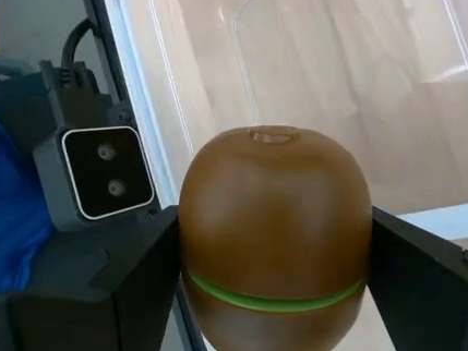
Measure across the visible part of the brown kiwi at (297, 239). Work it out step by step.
Physical span: about 4.8 cm
Edges: (181, 239), (370, 239)
Span in pixels = 370 - 181 = 189 px
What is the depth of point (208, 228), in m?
0.09
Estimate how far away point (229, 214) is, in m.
0.08
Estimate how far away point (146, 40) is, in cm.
13.0
